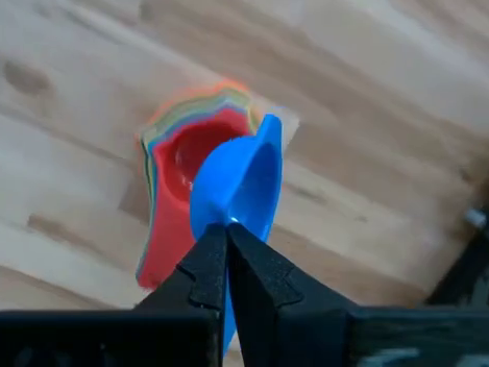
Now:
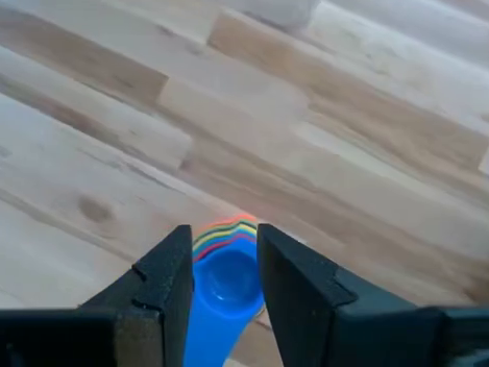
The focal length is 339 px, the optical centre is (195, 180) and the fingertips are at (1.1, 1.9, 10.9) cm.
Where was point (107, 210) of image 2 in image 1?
[43, 78]
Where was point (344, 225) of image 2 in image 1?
[342, 94]
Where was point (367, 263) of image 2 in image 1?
[359, 140]
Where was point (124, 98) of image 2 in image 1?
out of view
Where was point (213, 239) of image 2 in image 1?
[189, 115]
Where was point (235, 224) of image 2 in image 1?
[215, 96]
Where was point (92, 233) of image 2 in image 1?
[28, 110]
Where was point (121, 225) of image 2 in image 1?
[64, 98]
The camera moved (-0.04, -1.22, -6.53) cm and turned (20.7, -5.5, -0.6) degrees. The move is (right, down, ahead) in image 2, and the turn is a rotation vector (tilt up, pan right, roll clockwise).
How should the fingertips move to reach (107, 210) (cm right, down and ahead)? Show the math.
Same point in image 1: (43, 78)
Lens distortion: small
Corrected for the turn = (43, 78) rotated by (-20.7, 5.5, 0.6) degrees = (86, 204)
Parallax in x = 86 − 107 = -21 px
Pixels from centre = 86 − 195 = -109 px
Depth = (focal length × move right − pixels from centre × move ahead) ÷ parallax = (339 × (-0.04) − (-109) × (-6.53)) ÷ (-21) = (-13.56 − 711.77) ÷ (-21) = -725.33 ÷ (-21) = 34.5 cm
Right of the camera = (x − centre x) × depth ÷ focal length = (107 − 195) × 34.5 ÷ 339 = -9.0 cm
Down from the camera = (y − centre y) × depth ÷ focal length = (210 − 180) × 34.5 ÷ 339 = 3.1 cm
Offset = (right, down, depth) − fingertips = (-9.0, 3.1, 34.5) − (1.1, 1.9, 10.9) = (-10.1, 1.2, 23.6) cm
Between the fingers? no
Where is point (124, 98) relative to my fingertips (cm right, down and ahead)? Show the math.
Same point in image 1: out of view, so can't triangulate
Depth ≈ 34.1 cm
Right of the camera = (x − centre x) × depth ÷ focal length = (124 − 195) × 34.1 ÷ 339 = -7.1 cm
Down from the camera = (y − centre y) × depth ÷ focal length = (98 − 180) × 34.1 ÷ 339 = -8.2 cm
Offset = (right, down, depth) − fingertips = (-7.1, -8.2, 34.1) − (1.1, 1.9, 10.9) = (-8.2, -10.1, 23.2) cm
Between the fingers? no
